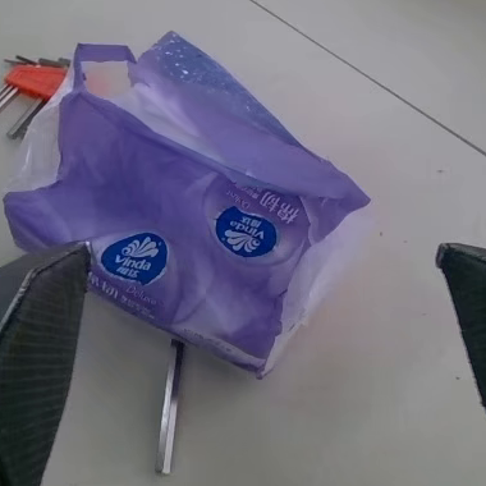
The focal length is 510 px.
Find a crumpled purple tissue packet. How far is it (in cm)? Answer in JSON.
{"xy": [180, 238], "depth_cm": 18.7}
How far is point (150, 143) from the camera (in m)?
0.200
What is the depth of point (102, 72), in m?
0.220
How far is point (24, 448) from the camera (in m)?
0.069
